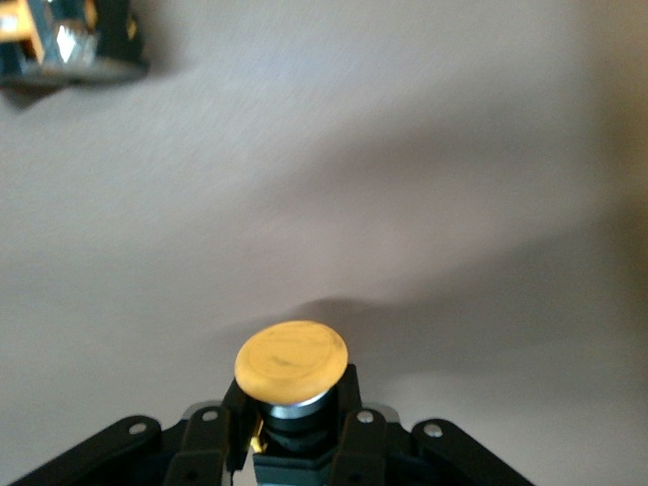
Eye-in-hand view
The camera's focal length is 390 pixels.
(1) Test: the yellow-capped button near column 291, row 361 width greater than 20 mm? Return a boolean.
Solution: True
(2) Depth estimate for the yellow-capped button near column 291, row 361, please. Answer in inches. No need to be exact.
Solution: 5
